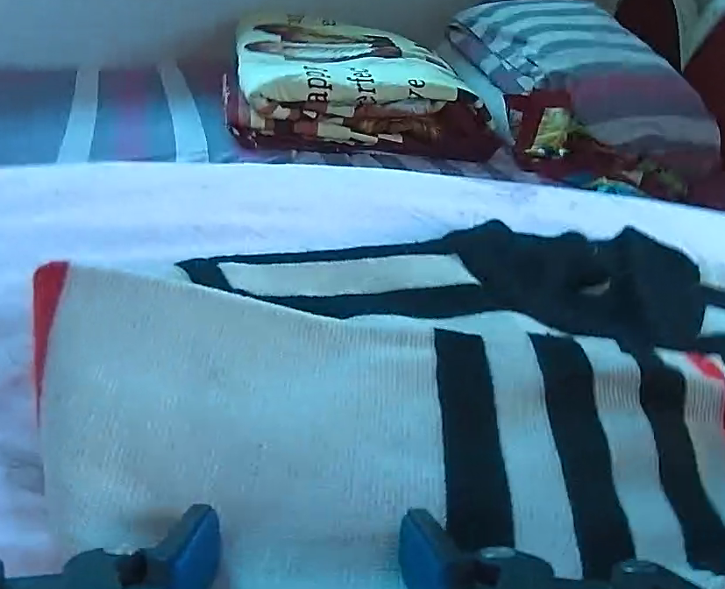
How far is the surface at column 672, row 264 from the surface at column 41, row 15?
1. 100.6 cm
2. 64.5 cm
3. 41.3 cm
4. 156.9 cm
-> 4
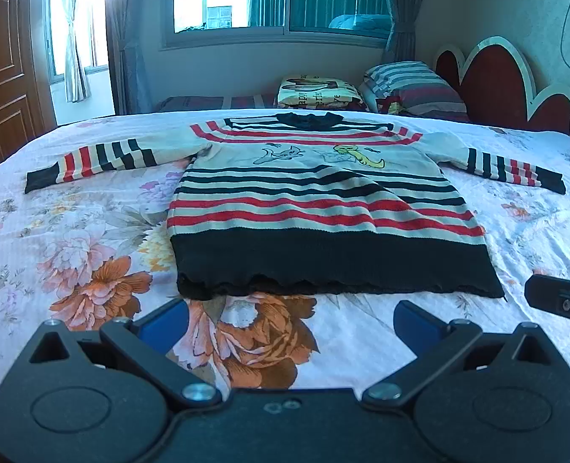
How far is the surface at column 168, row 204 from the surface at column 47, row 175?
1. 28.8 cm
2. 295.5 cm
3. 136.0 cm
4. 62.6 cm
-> 1
